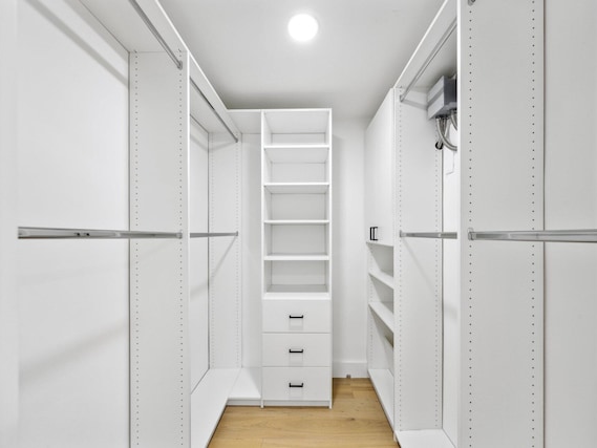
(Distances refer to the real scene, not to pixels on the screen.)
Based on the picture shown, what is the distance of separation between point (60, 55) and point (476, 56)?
4.22ft

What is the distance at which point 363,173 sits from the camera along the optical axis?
2683 millimetres

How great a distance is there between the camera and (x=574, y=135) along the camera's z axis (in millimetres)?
890

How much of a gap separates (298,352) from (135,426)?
1037 mm

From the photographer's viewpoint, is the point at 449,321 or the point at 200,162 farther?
the point at 200,162

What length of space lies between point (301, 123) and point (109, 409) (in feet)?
6.50

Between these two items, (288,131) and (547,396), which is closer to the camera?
(547,396)

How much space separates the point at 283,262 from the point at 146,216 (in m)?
1.41

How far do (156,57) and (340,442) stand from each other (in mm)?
2150

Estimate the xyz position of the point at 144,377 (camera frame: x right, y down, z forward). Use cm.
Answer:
(-65, 65, 140)

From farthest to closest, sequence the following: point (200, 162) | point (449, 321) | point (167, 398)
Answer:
point (200, 162)
point (449, 321)
point (167, 398)

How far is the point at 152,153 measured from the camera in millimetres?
1417

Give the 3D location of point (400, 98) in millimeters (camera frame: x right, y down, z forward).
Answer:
(575, -711, 1861)

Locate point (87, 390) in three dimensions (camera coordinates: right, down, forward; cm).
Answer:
(-73, 58, 115)

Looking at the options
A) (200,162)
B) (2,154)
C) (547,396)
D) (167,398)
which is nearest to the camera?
(2,154)

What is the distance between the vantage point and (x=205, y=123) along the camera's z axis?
2319mm

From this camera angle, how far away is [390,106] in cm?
192

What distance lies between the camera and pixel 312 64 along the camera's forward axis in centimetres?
185

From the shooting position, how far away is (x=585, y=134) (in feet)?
2.80

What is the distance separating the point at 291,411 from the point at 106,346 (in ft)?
4.44

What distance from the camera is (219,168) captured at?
2618 mm

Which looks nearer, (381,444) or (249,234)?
(381,444)

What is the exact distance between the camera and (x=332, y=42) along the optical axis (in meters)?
1.66
